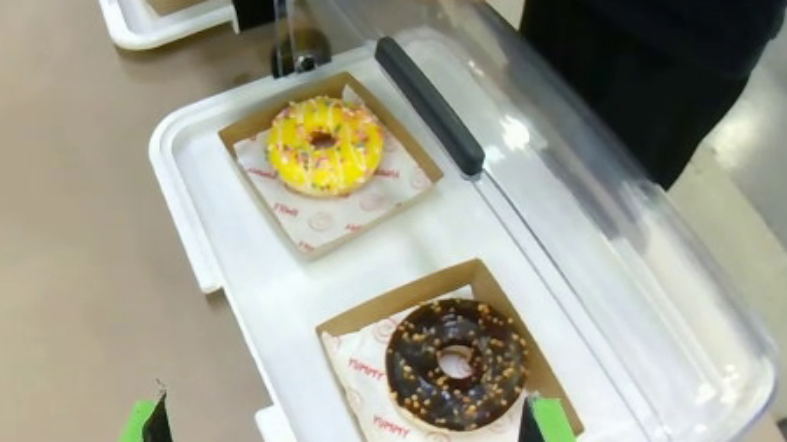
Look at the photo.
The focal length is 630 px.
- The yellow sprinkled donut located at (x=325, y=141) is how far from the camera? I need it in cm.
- About 50.8 centimeters
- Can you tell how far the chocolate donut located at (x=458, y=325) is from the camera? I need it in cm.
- About 41.2 centimeters
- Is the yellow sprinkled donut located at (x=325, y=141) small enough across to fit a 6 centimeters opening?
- No
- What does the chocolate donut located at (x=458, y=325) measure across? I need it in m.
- About 0.092 meters
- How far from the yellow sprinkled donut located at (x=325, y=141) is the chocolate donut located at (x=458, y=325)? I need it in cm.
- About 18.9 centimeters
